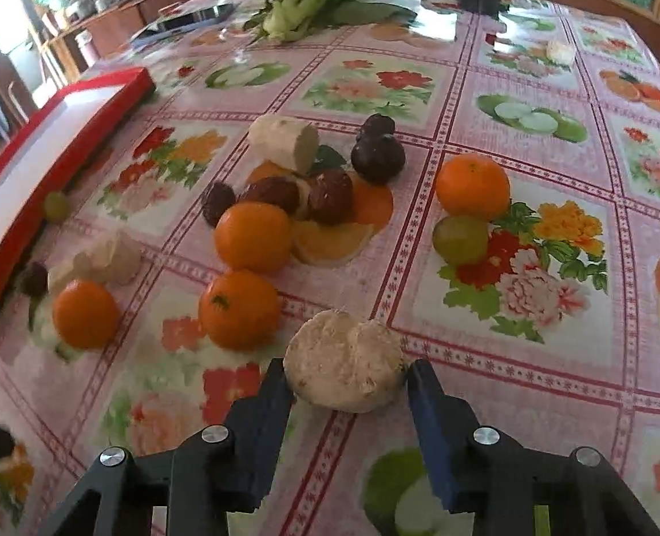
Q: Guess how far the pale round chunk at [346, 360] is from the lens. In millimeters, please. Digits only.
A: 106
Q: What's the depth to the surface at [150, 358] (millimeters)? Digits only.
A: 150
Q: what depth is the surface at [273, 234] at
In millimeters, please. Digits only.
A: 149
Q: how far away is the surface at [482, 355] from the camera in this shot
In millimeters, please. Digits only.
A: 132
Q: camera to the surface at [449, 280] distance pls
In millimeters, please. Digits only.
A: 152
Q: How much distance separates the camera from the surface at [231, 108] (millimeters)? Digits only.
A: 248
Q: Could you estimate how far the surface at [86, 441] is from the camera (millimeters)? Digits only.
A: 128
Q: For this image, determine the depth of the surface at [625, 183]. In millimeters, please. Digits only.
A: 164
